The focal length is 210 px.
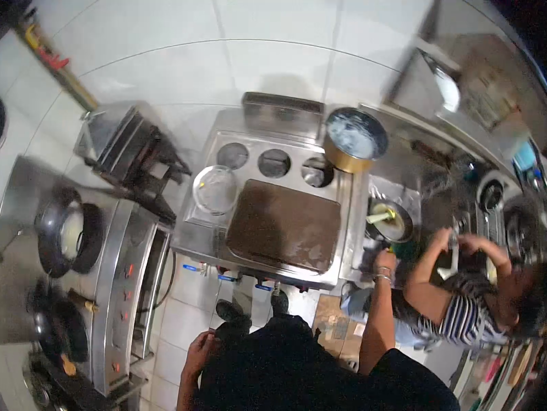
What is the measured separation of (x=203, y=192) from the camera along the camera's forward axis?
740 mm

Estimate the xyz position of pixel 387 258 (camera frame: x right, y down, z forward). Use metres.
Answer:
(0.362, 0.156, 0.577)

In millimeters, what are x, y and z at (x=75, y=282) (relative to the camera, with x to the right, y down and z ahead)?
(-1079, 401, 701)

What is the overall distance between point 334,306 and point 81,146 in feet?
6.361

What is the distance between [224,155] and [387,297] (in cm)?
92.9

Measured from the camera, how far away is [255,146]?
2.663 feet

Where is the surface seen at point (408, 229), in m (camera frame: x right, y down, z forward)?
(0.576, 0.086, 0.750)

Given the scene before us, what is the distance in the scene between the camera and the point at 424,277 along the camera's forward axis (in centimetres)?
52.3

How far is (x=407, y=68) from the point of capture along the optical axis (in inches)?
20.86

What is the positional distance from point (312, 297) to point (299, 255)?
1052 mm

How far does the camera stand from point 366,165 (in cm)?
77.5

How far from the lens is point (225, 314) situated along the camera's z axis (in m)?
1.367

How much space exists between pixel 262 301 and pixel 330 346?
2.185ft

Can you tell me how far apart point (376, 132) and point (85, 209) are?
4.751 feet

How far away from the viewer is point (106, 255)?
82.1cm

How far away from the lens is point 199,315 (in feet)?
4.655

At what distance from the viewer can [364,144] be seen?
2.468 ft
